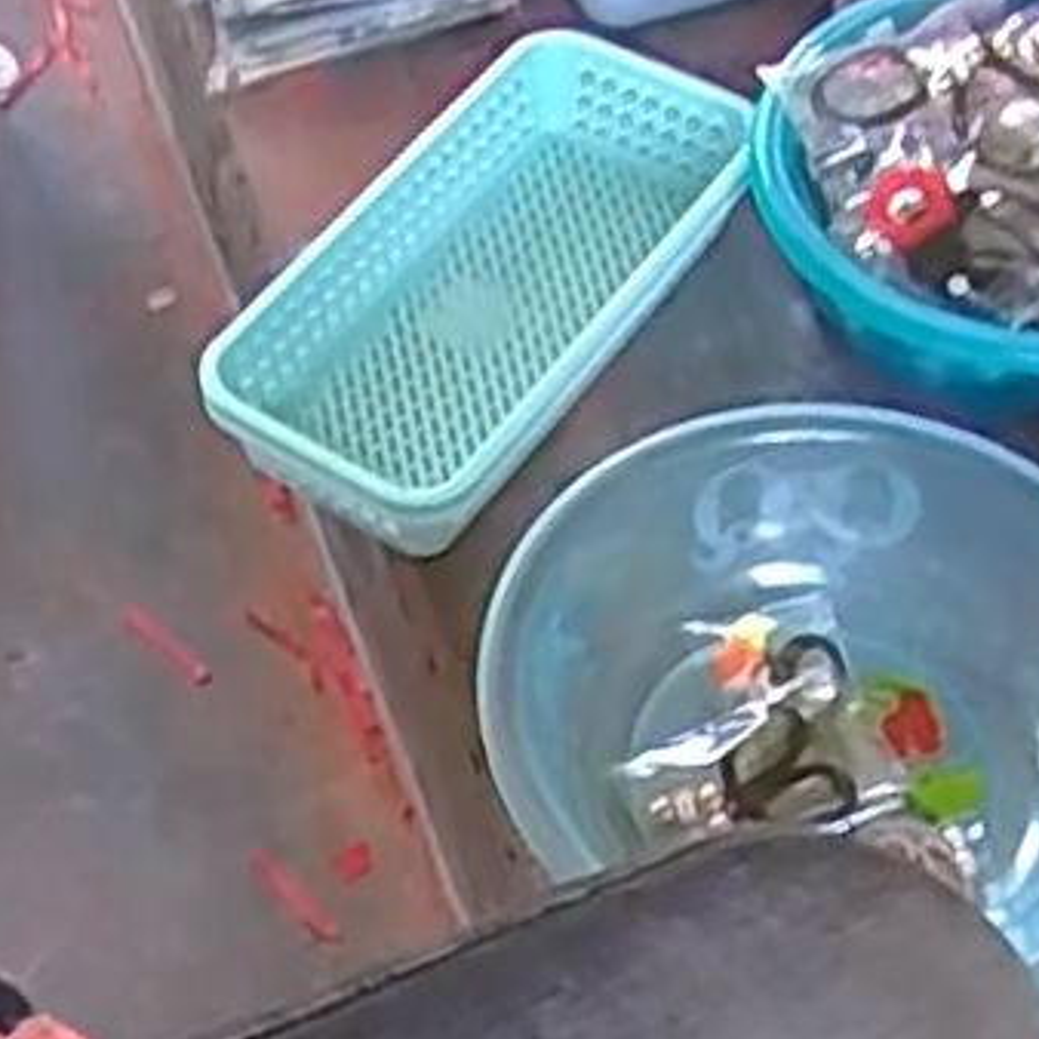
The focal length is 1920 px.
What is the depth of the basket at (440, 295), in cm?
83.3
